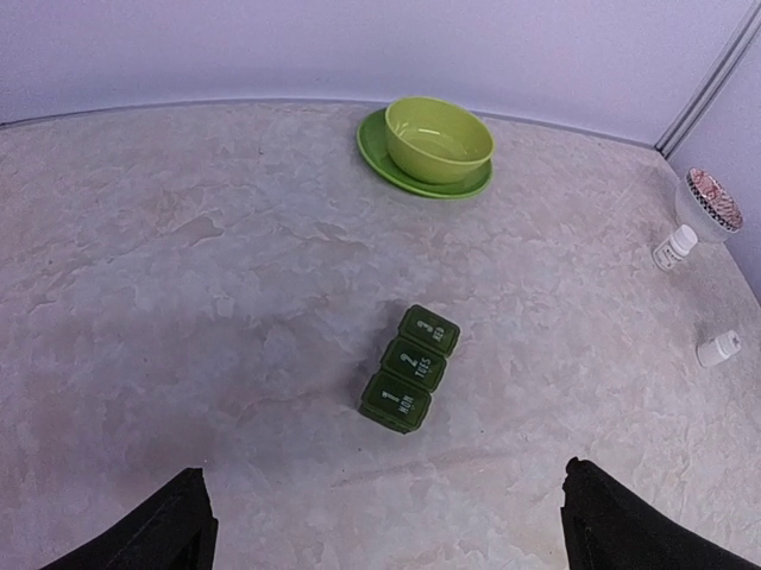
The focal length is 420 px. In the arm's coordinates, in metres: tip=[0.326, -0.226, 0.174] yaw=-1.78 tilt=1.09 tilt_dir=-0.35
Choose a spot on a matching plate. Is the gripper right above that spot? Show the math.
Matching plate: pixel (371, 133)
Where the gripper would land: (316, 522)
Gap right in the image ≈ 0.030 m
Gap up in the image ≈ 0.357 m
Image right, in the arm's axes = (cos(yaw), sin(yaw)) = (cos(-1.78), sin(-1.78)) = (-0.208, -0.978)
Image up, in the arm's axes = (-sin(yaw), cos(yaw)) = (0.978, -0.208)
Move = gap right × image right + gap up × image up = 0.030 × (-0.208, -0.978) + 0.357 × (0.978, -0.208) = (0.343, -0.104) m
New position = tip + move = (0.326, -0.226) + (0.343, -0.104) = (0.669, -0.330) m
Length of the move = √(0.343² + (-0.104)²) = 0.358 m
Lined up (within 0.02 m)? 0.358 ≥ 0.02, so no
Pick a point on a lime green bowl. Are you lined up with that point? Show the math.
Lime green bowl: pixel (436, 141)
Where the gripper would land: (316, 522)
Gap right in the image ≈ 0.102 m
Gap up in the image ≈ 0.365 m
Image right, in the arm's axes = (cos(yaw), sin(yaw)) = (cos(-1.78), sin(-1.78)) = (-0.208, -0.978)
Image up, in the arm's axes = (-sin(yaw), cos(yaw)) = (0.978, -0.208)
Move = gap right × image right + gap up × image up = 0.102 × (-0.208, -0.978) + 0.365 × (0.978, -0.208) = (0.336, -0.176) m
New position = tip + move = (0.326, -0.226) + (0.336, -0.176) = (0.662, -0.402) m
Length of the move = √(0.336² + (-0.176)²) = 0.379 m
Lined up (within 0.02 m)? 0.379 ≥ 0.02, so no
